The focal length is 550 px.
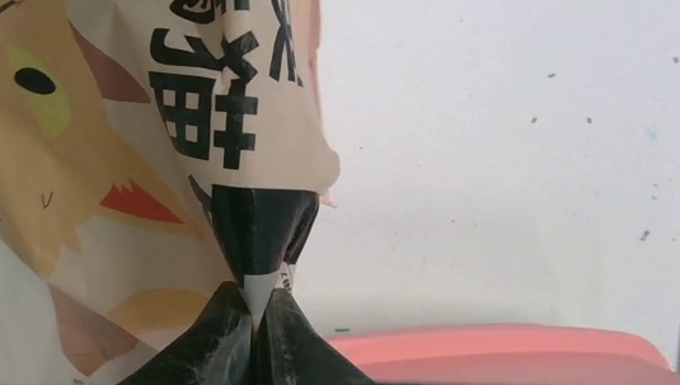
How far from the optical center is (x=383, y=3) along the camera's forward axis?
348mm

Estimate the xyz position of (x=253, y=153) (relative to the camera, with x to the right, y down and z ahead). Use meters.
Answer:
(-0.018, -0.008, 0.114)

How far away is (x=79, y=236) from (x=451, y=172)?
0.268 metres

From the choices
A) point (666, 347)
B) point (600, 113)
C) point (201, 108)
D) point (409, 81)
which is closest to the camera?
point (201, 108)

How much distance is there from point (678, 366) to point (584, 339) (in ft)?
0.954

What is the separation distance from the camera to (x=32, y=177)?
0.158 metres

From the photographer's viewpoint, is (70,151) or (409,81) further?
(409,81)

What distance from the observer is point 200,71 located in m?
0.115

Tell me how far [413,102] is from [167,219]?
23.7 cm

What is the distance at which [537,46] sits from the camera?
424mm

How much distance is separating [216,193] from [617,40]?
0.448 metres

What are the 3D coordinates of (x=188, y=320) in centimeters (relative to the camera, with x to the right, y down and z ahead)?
(-4.6, 3.9, 16.0)

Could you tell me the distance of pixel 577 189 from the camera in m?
0.452

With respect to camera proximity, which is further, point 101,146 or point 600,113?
point 600,113

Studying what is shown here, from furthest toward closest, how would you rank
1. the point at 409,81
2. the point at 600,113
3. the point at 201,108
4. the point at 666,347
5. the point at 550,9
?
the point at 666,347 → the point at 600,113 → the point at 550,9 → the point at 409,81 → the point at 201,108

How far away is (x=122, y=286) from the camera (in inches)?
6.49

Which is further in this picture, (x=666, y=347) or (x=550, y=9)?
(x=666, y=347)

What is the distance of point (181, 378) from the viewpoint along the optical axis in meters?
0.081

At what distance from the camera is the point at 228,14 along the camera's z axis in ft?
0.364

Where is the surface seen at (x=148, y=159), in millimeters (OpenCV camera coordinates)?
(-54, -9, 149)

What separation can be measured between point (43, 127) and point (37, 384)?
0.150 m

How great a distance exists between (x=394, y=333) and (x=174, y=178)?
14.4 cm

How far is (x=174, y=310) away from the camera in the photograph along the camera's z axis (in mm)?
162
